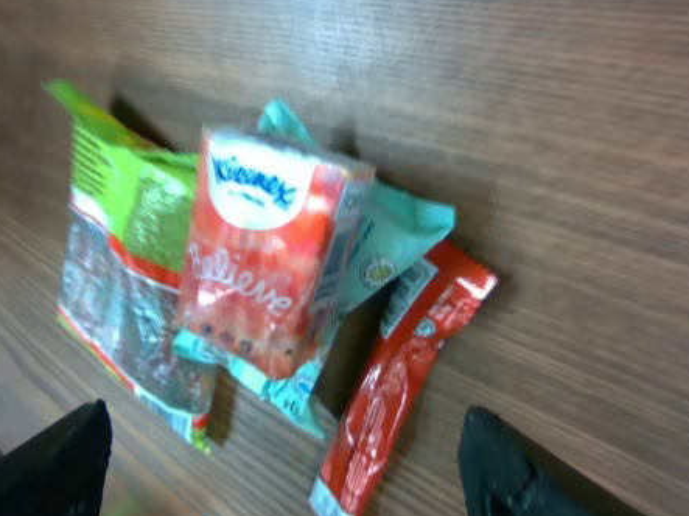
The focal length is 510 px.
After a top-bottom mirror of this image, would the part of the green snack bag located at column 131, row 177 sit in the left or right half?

left

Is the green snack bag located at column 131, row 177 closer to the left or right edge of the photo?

left

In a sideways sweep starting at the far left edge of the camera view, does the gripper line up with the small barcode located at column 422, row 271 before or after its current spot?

after

